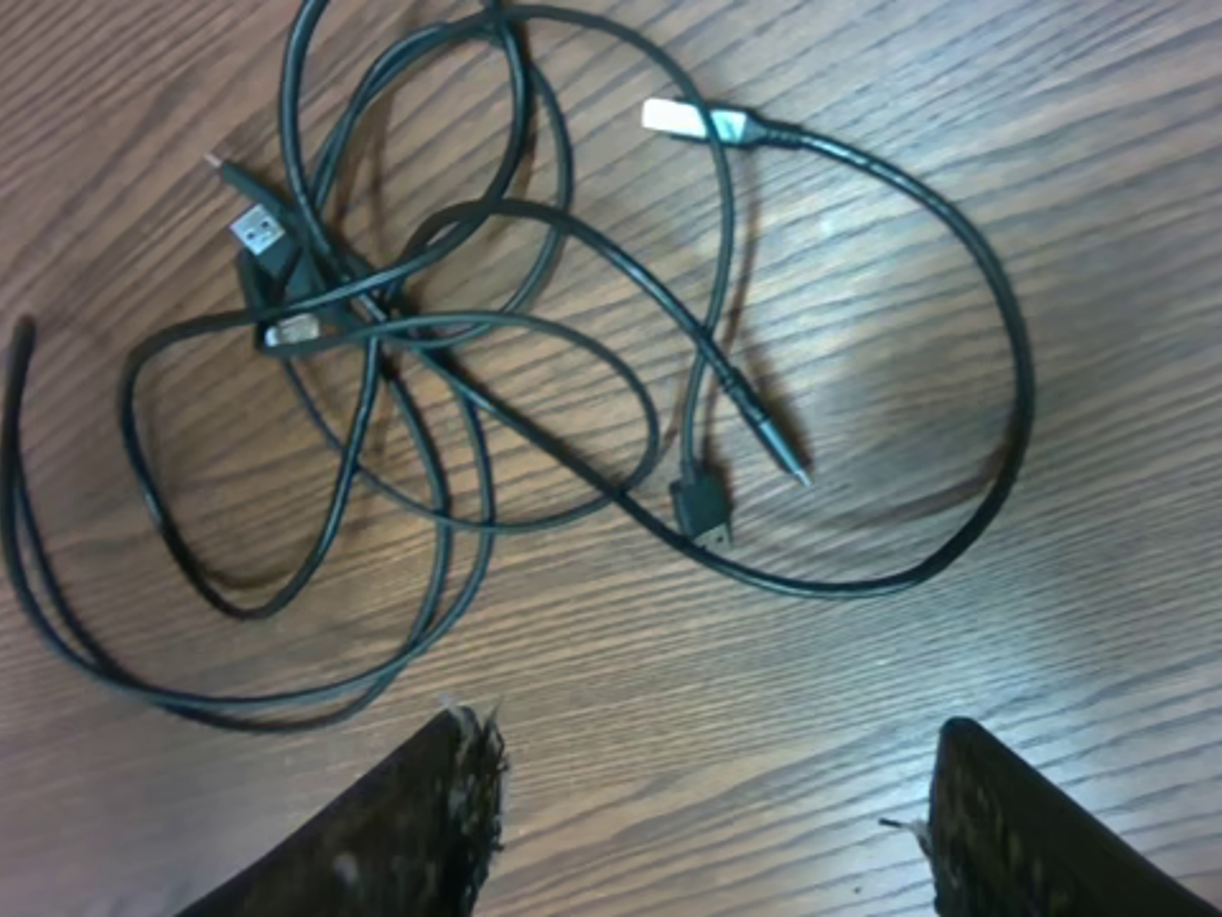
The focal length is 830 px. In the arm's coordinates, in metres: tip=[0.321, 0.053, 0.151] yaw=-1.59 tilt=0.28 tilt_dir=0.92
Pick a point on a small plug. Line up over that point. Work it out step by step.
Small plug: at (701, 505)
Going straight down, the gripper lands at: (851, 434)
Gap right in the picture: about -0.045 m
Gap up in the picture: about -0.024 m
Picture right, in the arm's axes = (cos(yaw), sin(yaw)) = (cos(-1.59), sin(-1.59)) = (-0.019, -1.000)
Picture up, in the arm's axes = (-sin(yaw), cos(yaw)) = (1.000, -0.019)
Move = gap right * picture right + gap up * picture up = -0.045 * (-0.019, -1.000) + (-0.024) * (1.000, -0.019) = (-0.023, 0.045) m
New position = tip + move = (0.321, 0.053) + (-0.023, 0.045) = (0.298, 0.098) m
Length of the move = sqrt((-0.023)^2 + 0.045^2) = 0.051 m
Lined up to begin with (within 0.02 m)? 0.051 >= 0.02, so no
